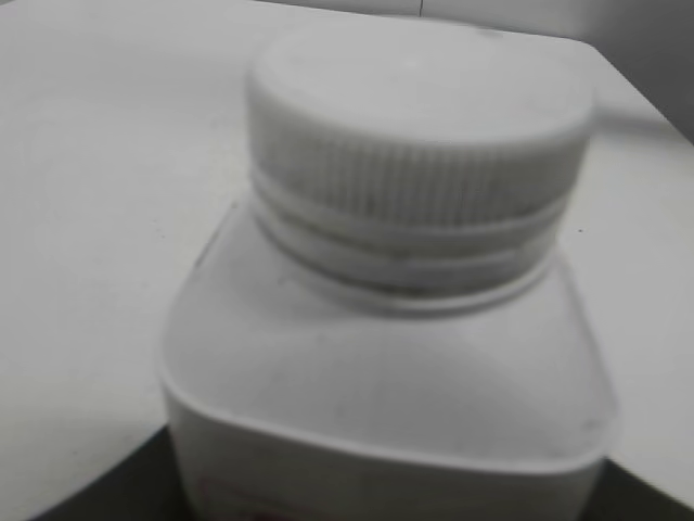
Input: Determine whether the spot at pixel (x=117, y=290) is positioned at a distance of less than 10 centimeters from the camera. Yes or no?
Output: No.
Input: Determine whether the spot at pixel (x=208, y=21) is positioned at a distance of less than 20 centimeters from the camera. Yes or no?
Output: No.
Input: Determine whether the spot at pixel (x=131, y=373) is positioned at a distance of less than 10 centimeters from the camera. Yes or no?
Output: No.
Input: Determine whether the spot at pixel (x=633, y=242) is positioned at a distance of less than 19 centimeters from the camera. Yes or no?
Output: No.
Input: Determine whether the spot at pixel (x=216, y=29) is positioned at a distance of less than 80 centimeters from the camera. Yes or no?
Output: Yes.
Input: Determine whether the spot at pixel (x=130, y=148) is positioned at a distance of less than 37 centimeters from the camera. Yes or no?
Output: Yes.
